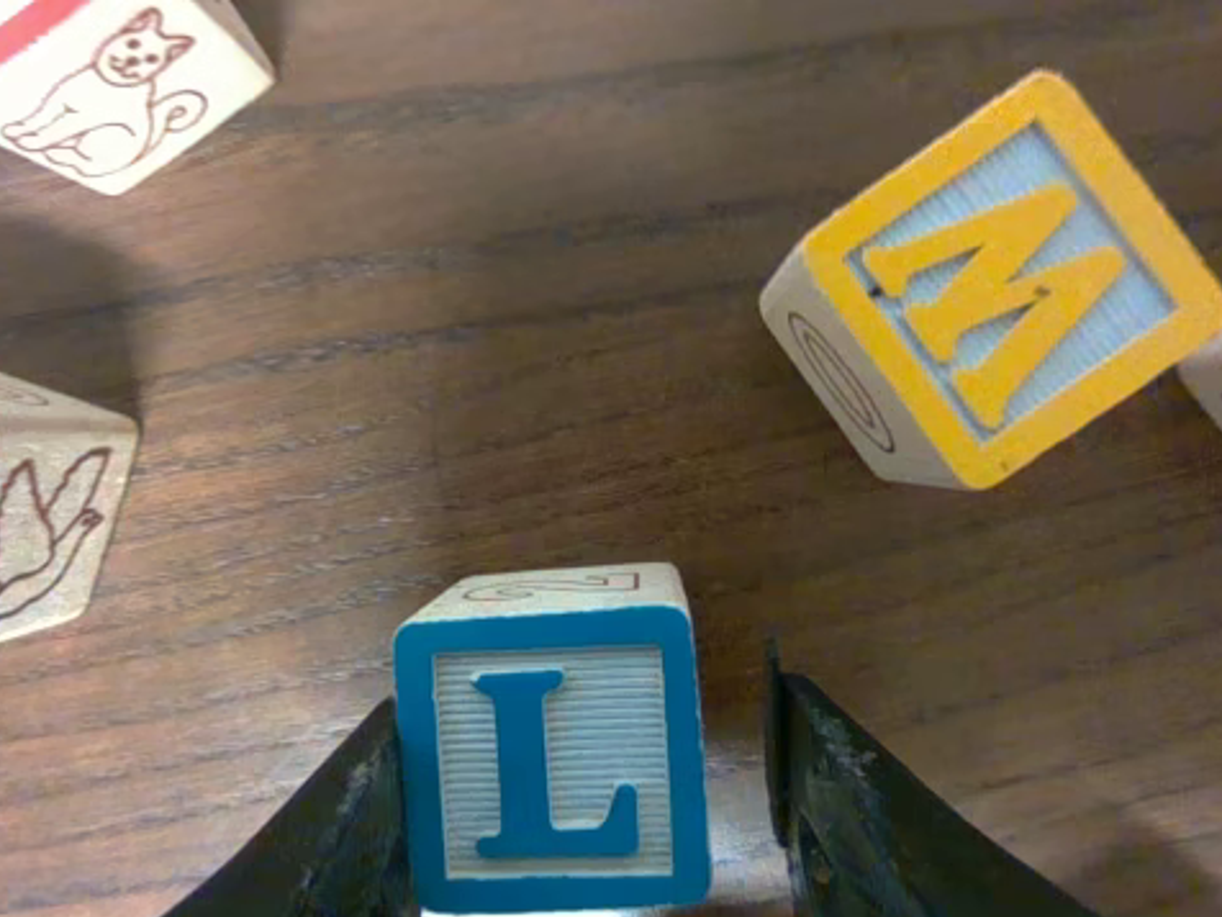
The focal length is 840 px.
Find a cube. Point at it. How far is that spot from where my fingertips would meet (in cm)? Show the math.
Where the fingertips would meet: at (572, 763), depth ≈ 9.5 cm
Cube: at (545, 658), depth ≈ 8.1 cm
Ahead = object depth - fingertip depth = 8.1 - 9.5 = -1.4 cm
Right of the fingertips ≈ -0.3 cm
Down from the fingertips ≈ -1.5 cm
Total distance = sqrt(ahead^2 + right^2 + down^2) = sqrt((-1.4)^2 + (-0.3)^2 + (-1.5)^2) = 2.1 cm
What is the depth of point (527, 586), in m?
0.10
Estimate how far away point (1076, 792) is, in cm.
10.7
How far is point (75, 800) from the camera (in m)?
0.12
